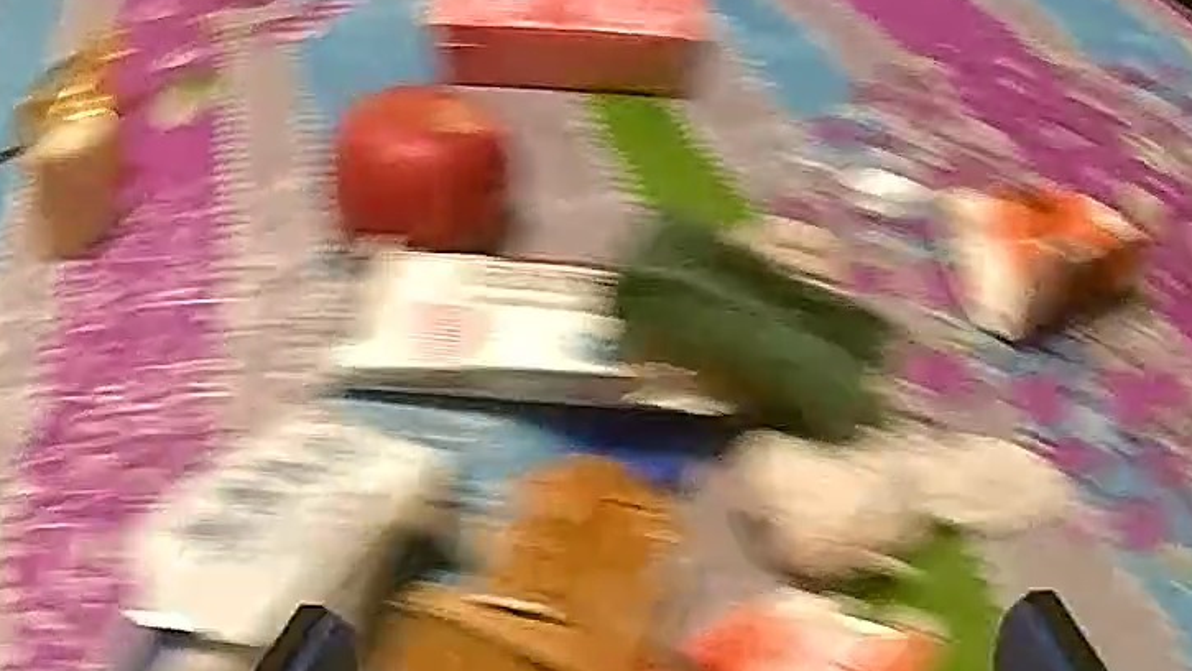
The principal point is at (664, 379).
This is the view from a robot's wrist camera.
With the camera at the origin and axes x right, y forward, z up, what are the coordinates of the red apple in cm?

(-9.4, 35.7, 7.2)

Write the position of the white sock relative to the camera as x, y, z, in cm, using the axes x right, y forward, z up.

(5.2, 27.7, -3.7)

